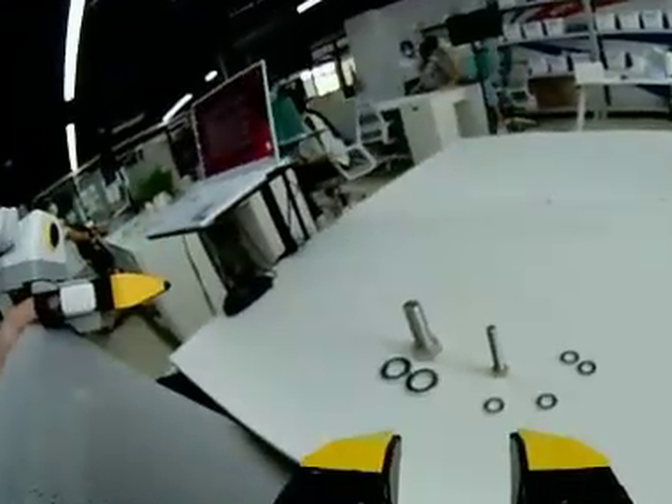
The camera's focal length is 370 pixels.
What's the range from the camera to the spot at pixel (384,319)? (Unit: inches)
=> 19.0in.
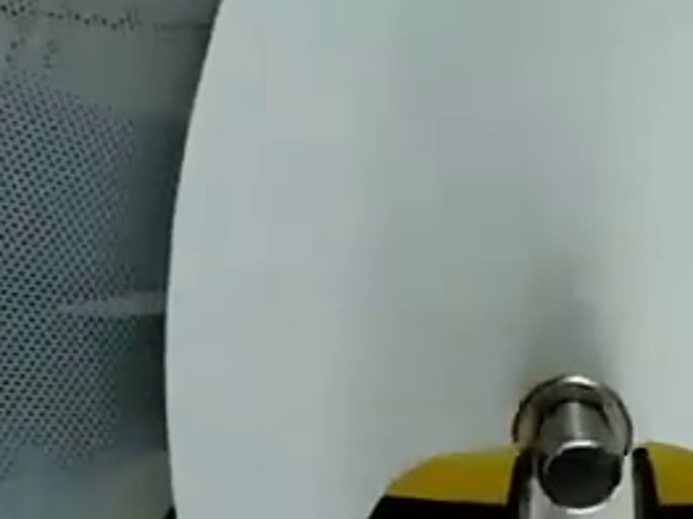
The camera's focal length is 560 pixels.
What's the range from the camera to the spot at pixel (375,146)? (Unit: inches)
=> 8.1in.
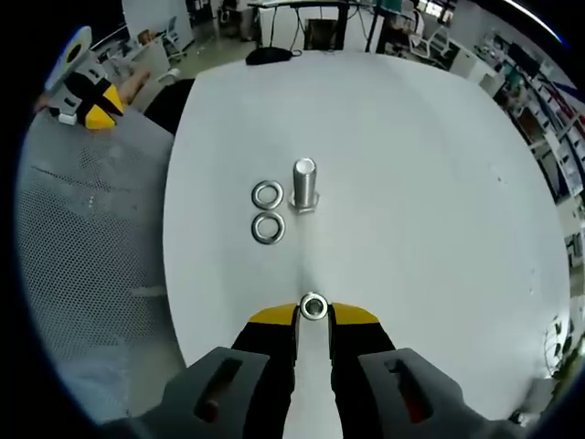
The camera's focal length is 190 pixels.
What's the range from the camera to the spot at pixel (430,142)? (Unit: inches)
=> 10.1in.
